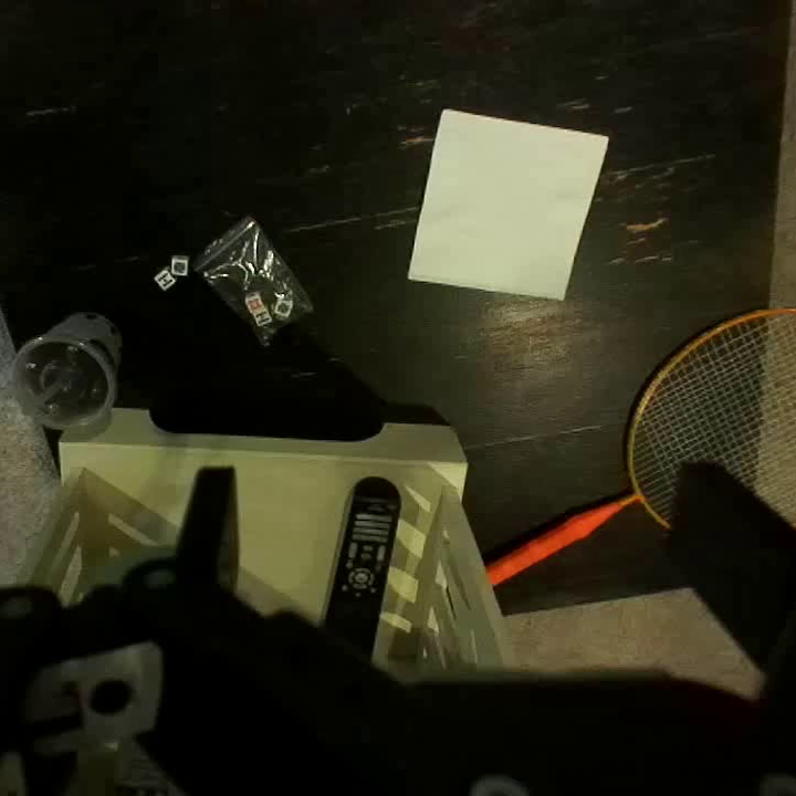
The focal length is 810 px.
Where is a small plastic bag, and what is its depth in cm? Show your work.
Pixel: (242, 269)
Opposite edges: (219, 238), (286, 324)
Size in the image = sqrt((286 - 219)^2 + (324 - 238)^2) = 109 px
Physical size: about 11.1 cm
Distance from the camera = focal length * physical size / size in the image = 810 * 11.1 / 109 = 82.5 cm
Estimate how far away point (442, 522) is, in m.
0.809
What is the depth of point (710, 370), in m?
0.873
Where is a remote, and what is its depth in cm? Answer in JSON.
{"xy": [370, 523], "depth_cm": 82.2}
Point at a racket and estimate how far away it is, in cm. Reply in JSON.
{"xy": [768, 401], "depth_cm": 89.0}
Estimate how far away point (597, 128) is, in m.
0.769
